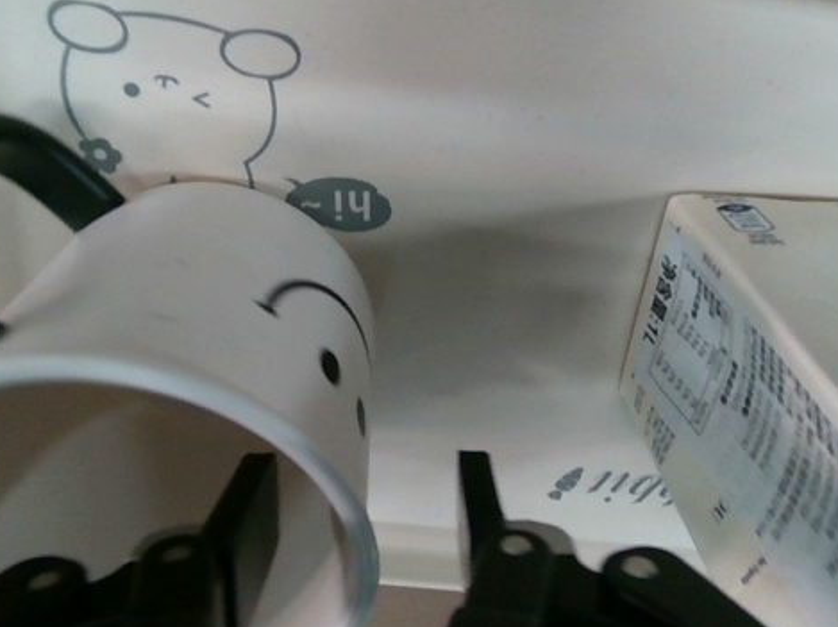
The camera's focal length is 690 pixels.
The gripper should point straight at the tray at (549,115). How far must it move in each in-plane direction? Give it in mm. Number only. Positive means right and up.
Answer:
46, 90
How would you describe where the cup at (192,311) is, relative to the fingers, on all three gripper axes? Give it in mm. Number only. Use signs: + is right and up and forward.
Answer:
-25, 53, -47
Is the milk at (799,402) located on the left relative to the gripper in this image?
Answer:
no
